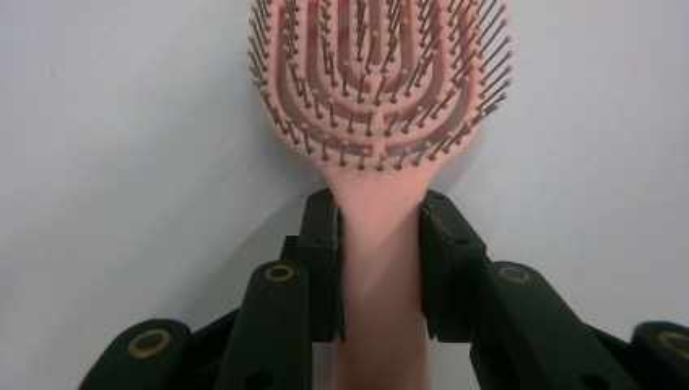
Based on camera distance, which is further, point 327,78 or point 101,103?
point 101,103

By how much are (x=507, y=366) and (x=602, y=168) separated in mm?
87

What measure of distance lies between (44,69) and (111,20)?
28 millimetres

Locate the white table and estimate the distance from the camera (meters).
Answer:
[122,122], 0.117 meters

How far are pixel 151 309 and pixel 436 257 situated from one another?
0.09 meters

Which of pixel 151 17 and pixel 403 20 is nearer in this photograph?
pixel 403 20

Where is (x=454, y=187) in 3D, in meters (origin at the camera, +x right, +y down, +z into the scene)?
(0.035, -0.002, 0.114)

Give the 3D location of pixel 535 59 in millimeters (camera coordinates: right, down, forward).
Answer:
(66, -47, 121)

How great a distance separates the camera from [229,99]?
11.8 centimetres

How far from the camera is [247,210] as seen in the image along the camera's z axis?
11.3cm

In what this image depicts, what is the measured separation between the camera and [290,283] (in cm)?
6.8

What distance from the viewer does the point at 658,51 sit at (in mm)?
121

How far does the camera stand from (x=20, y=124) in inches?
4.58

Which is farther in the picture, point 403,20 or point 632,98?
point 632,98

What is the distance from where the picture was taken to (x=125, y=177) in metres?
0.11

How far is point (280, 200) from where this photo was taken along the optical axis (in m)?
0.11

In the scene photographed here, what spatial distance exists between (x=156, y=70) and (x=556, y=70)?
13.6 cm

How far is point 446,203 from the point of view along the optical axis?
3.57 inches

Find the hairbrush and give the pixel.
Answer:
(382, 98)
